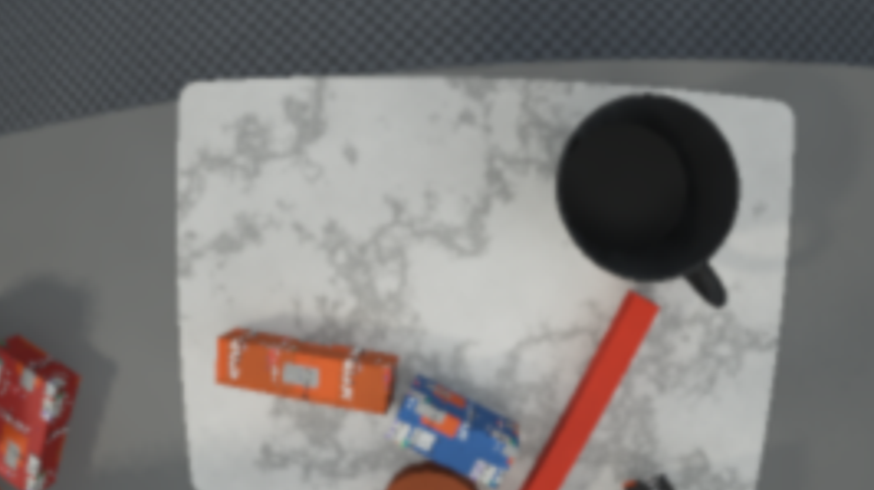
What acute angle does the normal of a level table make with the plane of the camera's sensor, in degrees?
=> 83 degrees
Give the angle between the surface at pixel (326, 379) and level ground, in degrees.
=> 0 degrees
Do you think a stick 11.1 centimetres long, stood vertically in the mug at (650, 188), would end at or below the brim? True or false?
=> False
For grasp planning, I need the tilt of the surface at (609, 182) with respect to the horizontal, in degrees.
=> 0 degrees
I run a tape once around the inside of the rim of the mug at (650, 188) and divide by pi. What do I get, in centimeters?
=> 8.9 centimetres
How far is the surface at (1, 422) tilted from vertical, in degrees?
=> 90 degrees
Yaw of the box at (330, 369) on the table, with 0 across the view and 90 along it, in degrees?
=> 8 degrees
